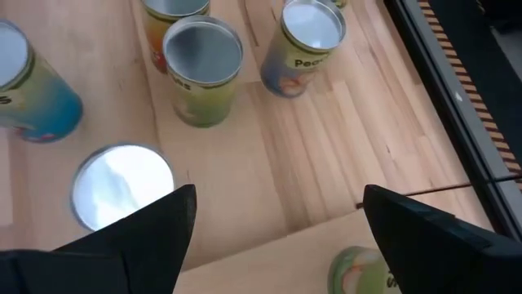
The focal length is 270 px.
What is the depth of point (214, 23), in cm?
23.5
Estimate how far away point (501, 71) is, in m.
1.722
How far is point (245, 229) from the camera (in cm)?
28.2
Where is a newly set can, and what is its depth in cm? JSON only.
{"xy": [201, 42], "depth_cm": 22.9}
